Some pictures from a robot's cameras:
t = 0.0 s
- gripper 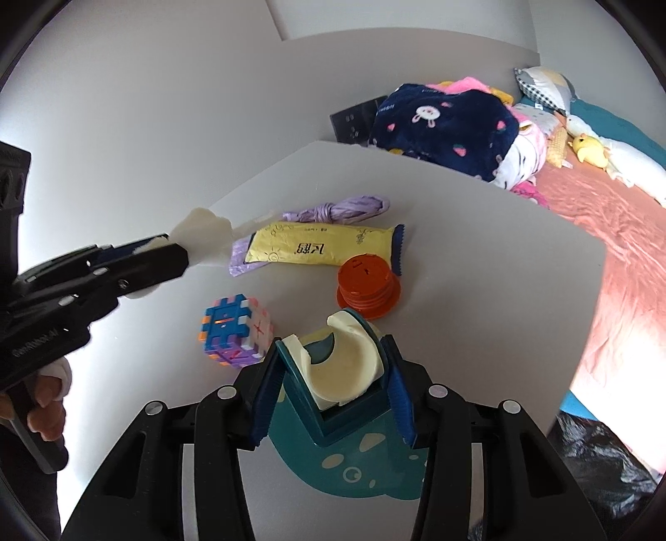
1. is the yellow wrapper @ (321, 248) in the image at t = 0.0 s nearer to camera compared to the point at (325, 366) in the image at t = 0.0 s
Nope
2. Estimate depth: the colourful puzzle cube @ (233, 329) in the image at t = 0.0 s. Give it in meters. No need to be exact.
About 0.16 metres
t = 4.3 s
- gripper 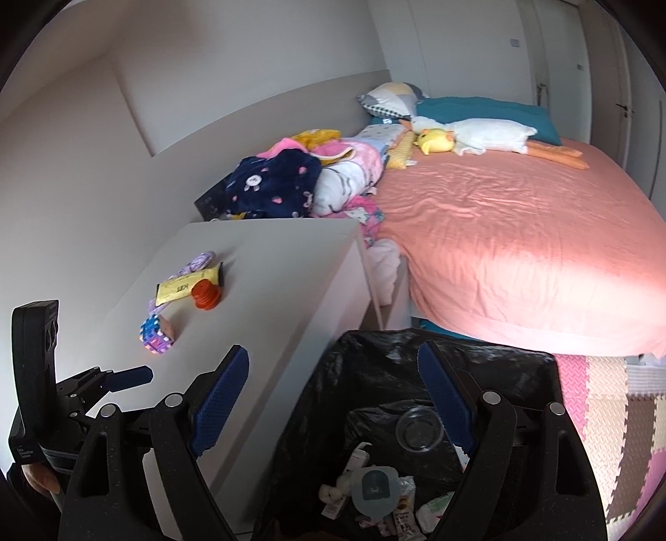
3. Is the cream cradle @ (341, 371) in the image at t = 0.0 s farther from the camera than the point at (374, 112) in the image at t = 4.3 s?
Nope
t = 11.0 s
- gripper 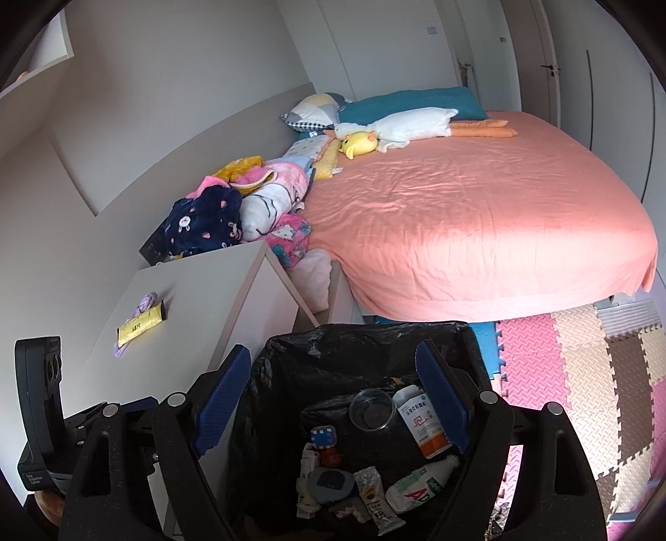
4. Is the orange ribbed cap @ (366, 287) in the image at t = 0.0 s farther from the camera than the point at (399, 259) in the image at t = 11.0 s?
Nope
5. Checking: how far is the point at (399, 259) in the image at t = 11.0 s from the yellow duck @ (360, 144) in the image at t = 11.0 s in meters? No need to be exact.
About 0.82 metres
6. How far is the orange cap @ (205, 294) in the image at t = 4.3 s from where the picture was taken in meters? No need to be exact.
About 0.32 metres
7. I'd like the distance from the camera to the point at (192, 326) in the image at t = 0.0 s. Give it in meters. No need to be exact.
About 0.22 metres
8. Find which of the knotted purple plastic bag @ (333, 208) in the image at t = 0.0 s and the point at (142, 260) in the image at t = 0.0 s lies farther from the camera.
The knotted purple plastic bag @ (333, 208) in the image at t = 0.0 s
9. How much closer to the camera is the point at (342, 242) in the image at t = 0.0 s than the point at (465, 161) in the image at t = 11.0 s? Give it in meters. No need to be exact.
0.76 metres
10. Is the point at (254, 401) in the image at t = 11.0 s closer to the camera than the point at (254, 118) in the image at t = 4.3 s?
Yep
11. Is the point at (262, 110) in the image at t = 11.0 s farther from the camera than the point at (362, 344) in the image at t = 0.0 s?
Yep
